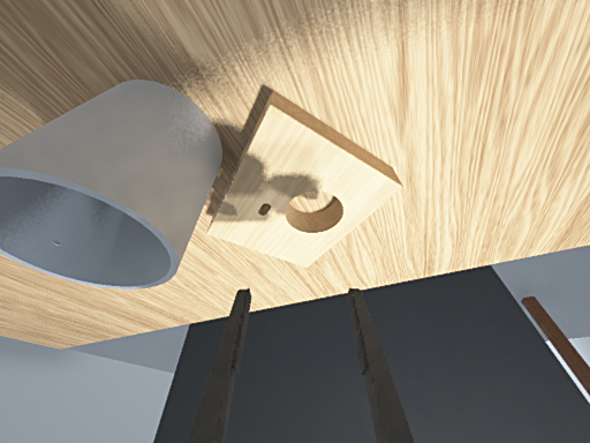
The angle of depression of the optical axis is 44°.
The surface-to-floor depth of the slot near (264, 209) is 10 mm.
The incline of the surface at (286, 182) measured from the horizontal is 0°.
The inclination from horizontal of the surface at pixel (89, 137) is 90°.
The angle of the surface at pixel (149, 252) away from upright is 0°.
